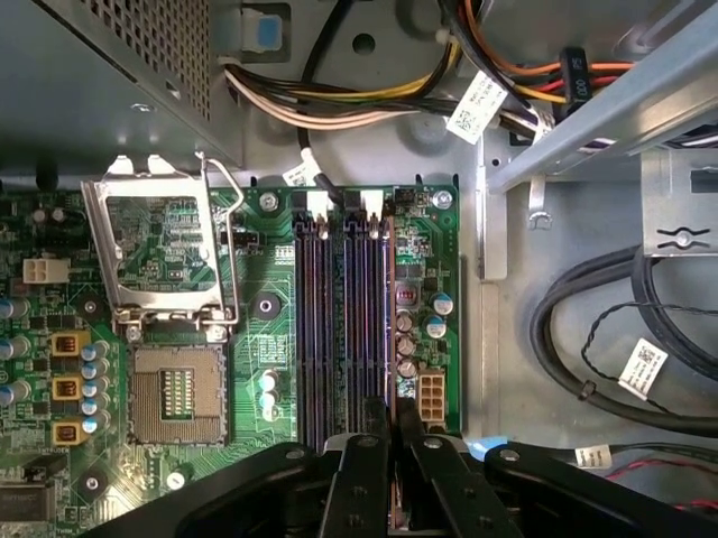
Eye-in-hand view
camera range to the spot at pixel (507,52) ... 16.6 cm.
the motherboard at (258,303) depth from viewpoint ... 18.6 cm.
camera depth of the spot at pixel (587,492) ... 9.0 cm.
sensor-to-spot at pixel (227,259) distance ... 18.1 cm.
